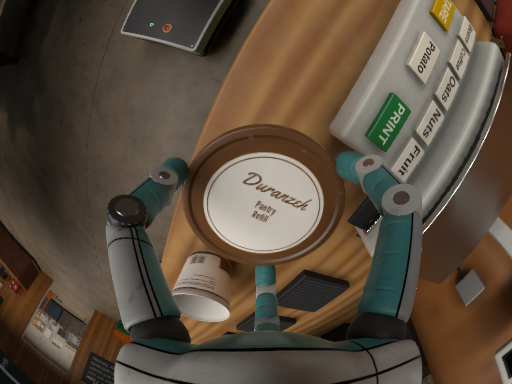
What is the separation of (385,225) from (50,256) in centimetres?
485.6

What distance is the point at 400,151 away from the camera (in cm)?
18.3

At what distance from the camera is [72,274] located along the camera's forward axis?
2.34 meters

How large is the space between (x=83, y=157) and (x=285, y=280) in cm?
181.1

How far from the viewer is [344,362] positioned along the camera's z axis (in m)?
0.02

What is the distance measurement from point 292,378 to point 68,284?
18.478ft

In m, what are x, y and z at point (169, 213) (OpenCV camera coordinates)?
(-0.688, 0.171, 1.442)

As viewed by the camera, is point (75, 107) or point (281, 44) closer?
point (281, 44)

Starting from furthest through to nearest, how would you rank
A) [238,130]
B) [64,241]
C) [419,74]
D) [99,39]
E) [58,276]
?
[58,276] > [64,241] > [99,39] > [419,74] > [238,130]

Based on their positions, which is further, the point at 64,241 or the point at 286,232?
the point at 64,241

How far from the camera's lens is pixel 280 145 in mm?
110

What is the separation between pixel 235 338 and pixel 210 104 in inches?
46.31

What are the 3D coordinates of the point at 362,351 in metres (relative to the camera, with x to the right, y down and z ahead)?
(0.023, 0.034, 0.027)

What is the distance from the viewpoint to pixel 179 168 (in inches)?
4.29

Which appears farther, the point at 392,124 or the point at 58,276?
the point at 58,276

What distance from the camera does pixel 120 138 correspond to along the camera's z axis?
1132mm

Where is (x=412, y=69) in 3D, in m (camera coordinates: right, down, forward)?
(0.167, -0.131, 0.131)

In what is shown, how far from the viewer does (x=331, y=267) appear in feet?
1.24

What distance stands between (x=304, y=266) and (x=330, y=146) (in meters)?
0.25

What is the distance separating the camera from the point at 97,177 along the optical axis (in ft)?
4.23

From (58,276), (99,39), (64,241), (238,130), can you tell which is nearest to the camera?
(238,130)

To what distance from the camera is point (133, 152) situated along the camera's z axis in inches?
46.74

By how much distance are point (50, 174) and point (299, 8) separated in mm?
2567
